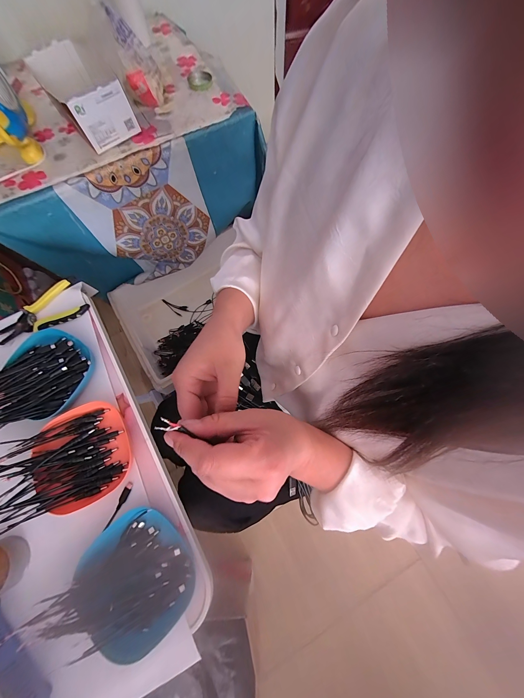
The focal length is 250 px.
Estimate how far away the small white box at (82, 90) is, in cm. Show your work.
Edge pixels: (48, 45), (127, 139)
Actual span ≈ 29.0 cm
Span in pixels = √((127 − 48)² + (139 − 45)²) = 123 px
Distance from the camera = focal length × actual span / span in pixels = 250 × 29.0 / 123 = 58.9 cm
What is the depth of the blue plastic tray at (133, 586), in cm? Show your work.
Edge pixels: (88, 633), (183, 538)
Actual span ≈ 17.3 cm
Span in pixels = √((183 − 88)² + (633 − 538)²) = 134 px
Distance from the camera = focal length × actual span / span in pixels = 250 × 17.3 / 134 = 32.3 cm
